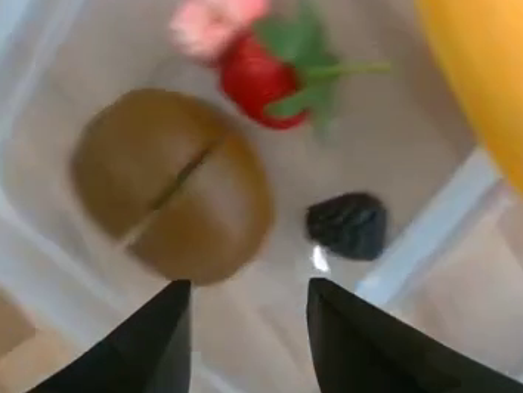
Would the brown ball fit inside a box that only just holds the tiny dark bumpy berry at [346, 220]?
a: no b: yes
a
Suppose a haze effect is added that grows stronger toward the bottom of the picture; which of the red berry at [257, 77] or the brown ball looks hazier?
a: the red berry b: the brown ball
b
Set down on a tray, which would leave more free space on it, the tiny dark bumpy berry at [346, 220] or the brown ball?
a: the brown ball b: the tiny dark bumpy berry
b
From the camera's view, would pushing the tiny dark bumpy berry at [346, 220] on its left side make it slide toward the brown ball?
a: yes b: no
b
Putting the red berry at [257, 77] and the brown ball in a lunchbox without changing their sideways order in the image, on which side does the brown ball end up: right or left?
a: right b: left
b
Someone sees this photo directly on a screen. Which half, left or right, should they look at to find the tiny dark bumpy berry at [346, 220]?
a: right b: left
a
